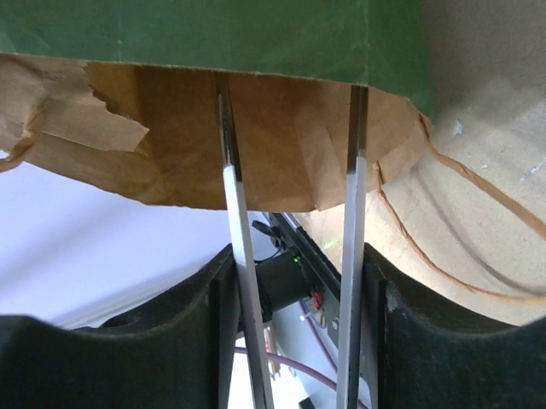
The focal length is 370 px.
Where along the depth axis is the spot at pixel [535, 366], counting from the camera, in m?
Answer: 0.037 m, roughly.
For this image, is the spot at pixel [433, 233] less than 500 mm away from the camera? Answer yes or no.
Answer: Yes
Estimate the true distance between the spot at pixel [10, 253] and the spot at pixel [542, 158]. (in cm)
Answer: I'd say 72.1 cm.
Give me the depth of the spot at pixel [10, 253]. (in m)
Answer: 0.620 m or so.
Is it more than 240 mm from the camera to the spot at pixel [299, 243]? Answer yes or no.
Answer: Yes
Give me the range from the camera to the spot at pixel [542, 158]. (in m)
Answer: It's about 0.140 m away.
